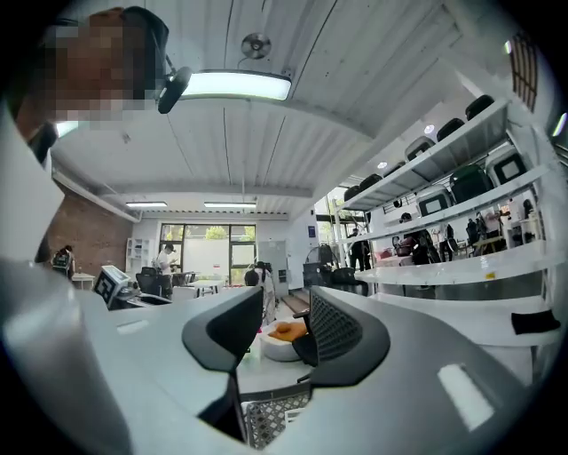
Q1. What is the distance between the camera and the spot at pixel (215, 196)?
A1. The distance from the camera to the spot at pixel (215, 196) is 323.0 cm.

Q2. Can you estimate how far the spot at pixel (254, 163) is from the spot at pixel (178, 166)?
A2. The spot at pixel (178, 166) and the spot at pixel (254, 163) are 137.8 cm apart.

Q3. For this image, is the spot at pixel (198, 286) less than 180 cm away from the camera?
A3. No.

